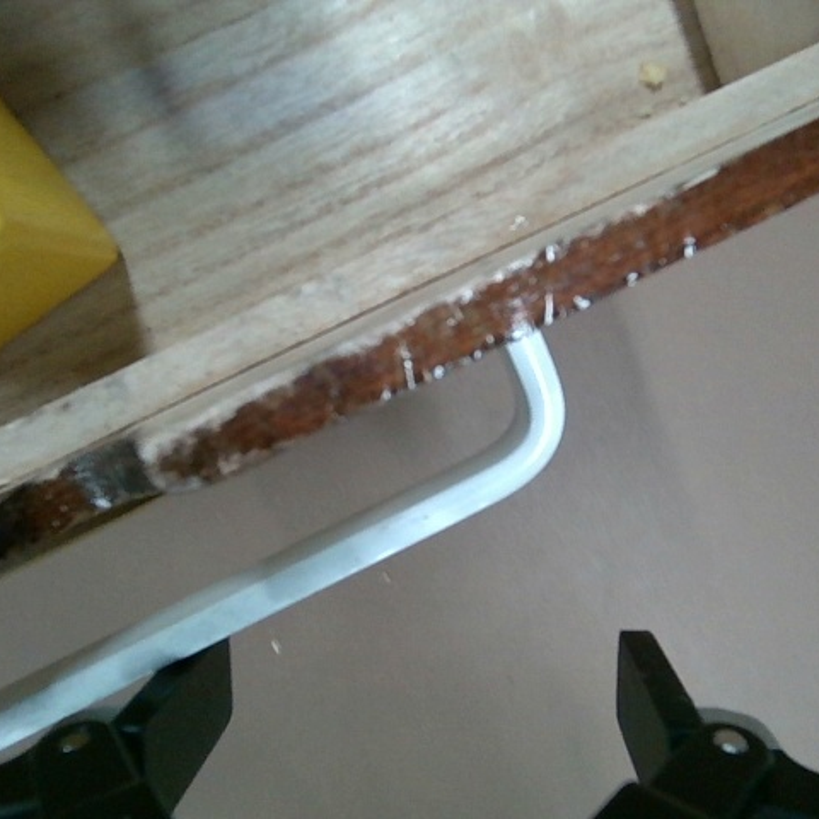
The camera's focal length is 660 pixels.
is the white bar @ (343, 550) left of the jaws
Yep.

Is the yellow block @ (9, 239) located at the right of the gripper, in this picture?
Nope.

